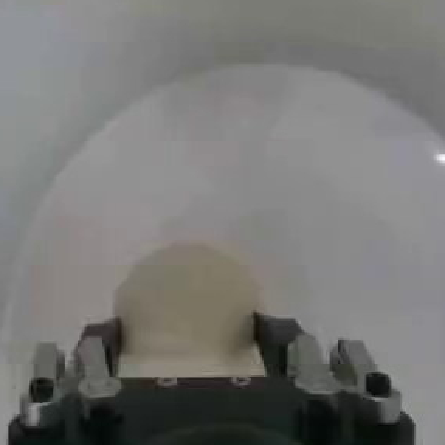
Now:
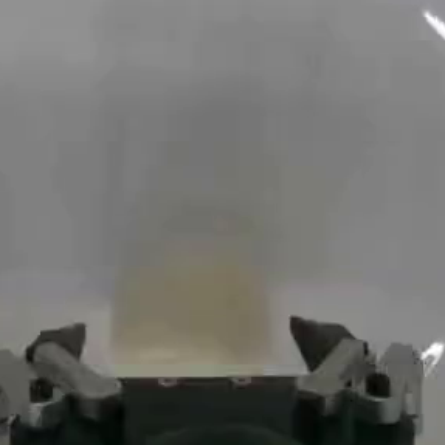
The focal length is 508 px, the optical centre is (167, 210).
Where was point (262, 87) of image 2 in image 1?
[317, 261]
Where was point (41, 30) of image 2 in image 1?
[143, 222]
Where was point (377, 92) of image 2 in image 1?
[413, 263]
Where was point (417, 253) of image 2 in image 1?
out of view
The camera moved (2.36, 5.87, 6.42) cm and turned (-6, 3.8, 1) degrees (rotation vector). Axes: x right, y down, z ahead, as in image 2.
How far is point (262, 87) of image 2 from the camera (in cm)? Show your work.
Match in image 1: (317, 261)
Lens distortion: small
Without the rotation = (317, 261) rotated by (6, -3.8, -1) degrees = (281, 205)
Shift in y = 205 - 87 = 118 px
Pixels from centre = 205 - 210 = -5 px
Depth = (focal length * move down - pixels from centre * move ahead) / shift = (508 * 5.87 - (-5) * 6.42) / 118 = (2981.96 - (-32.1)) / 118 = 3014.06 / 118 = 25.5 cm
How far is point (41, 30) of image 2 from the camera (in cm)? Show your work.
Match in image 1: (143, 222)
Lens distortion: small
Without the rotation = (143, 222) rotated by (6, -3.8, -1) degrees = (109, 169)
Shift in y = 169 - 30 = 139 px
Pixels from centre = 169 - 210 = -41 px
Depth = (focal length * move down - pixels from centre * move ahead) / shift = (508 * 5.87 - (-41) * 6.42) / 139 = (2981.96 - (-263.22)) / 139 = 3245.18 / 139 = 23.3 cm
